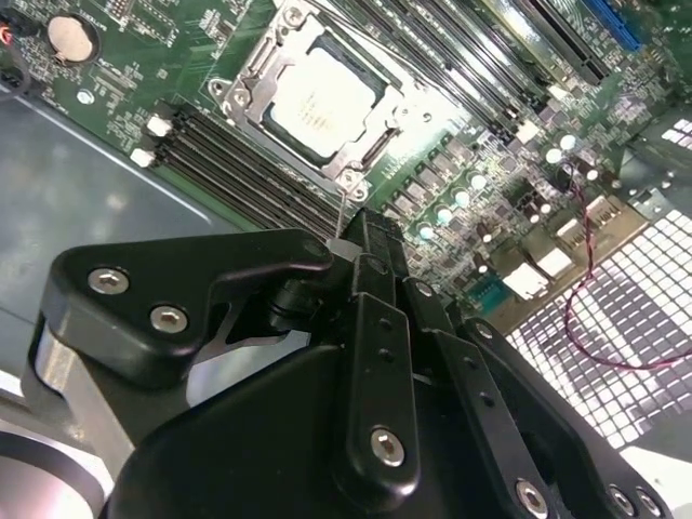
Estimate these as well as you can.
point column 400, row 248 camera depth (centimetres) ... 15.2
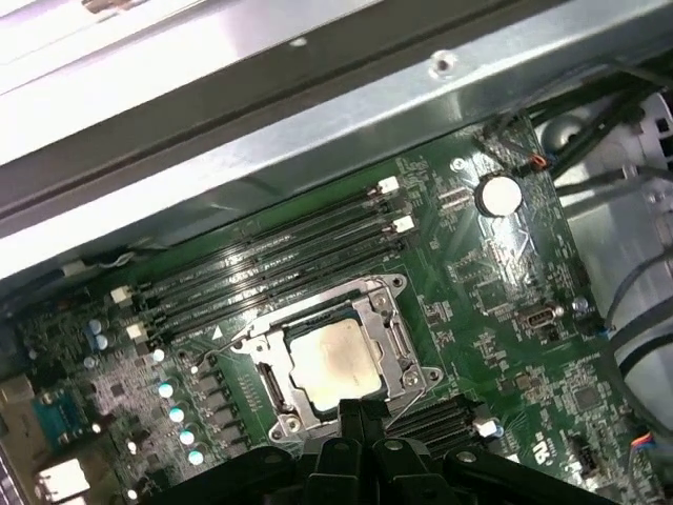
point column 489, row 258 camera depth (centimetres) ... 22.5
